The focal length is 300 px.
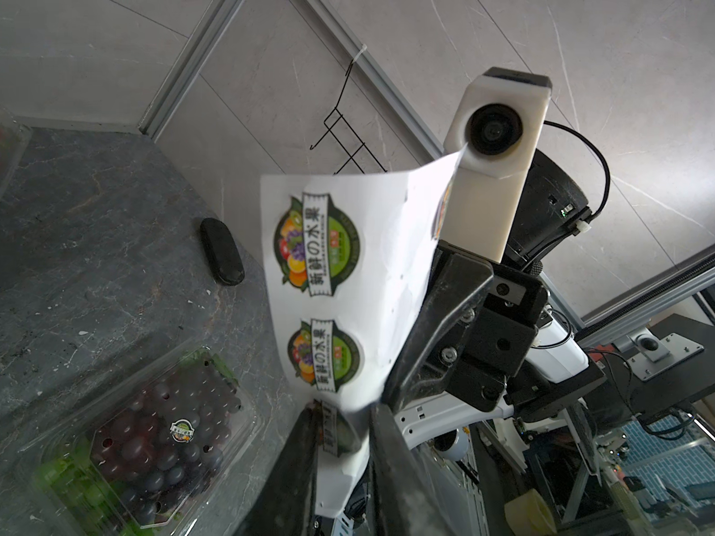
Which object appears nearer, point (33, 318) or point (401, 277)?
point (401, 277)

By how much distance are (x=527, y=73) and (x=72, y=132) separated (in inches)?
29.06

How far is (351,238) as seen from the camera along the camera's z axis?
6.5cm

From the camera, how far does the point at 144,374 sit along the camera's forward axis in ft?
1.126

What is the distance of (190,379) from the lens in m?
0.365

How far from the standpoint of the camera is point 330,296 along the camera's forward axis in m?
0.072

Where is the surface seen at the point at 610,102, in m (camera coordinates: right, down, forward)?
(0.471, -0.291, 0.571)

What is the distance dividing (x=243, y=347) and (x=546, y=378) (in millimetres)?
487

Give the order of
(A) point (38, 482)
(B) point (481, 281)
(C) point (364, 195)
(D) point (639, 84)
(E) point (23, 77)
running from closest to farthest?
(C) point (364, 195)
(B) point (481, 281)
(A) point (38, 482)
(E) point (23, 77)
(D) point (639, 84)

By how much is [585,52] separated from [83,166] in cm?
92.9

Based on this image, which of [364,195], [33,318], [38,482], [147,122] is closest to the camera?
[364,195]

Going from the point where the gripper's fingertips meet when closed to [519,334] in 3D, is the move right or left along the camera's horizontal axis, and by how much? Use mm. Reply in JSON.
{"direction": "right", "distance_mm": 84}

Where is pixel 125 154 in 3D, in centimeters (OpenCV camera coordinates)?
(-48.6, -22.2, 59.7)

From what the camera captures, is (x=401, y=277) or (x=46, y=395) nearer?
(x=401, y=277)

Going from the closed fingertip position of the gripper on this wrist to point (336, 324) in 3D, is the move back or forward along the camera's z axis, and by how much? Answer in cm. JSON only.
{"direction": "back", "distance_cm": 2.3}

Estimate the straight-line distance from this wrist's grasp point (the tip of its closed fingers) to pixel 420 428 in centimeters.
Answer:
42.6

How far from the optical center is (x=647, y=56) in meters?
0.541

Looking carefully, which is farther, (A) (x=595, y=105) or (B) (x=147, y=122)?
(B) (x=147, y=122)

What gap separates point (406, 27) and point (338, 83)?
16.8 cm

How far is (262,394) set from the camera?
53.2 cm

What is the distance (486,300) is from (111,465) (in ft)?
1.172

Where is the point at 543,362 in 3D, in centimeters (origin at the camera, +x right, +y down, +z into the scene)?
(23.2, 10.9, 39.1)

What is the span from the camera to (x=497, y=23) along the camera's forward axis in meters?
0.564

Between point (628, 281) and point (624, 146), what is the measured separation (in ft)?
0.858

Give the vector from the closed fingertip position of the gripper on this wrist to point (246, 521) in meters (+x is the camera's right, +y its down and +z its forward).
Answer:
(-0.017, -0.002, -0.039)

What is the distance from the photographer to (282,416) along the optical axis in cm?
53.8

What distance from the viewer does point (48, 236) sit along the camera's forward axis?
39.9cm
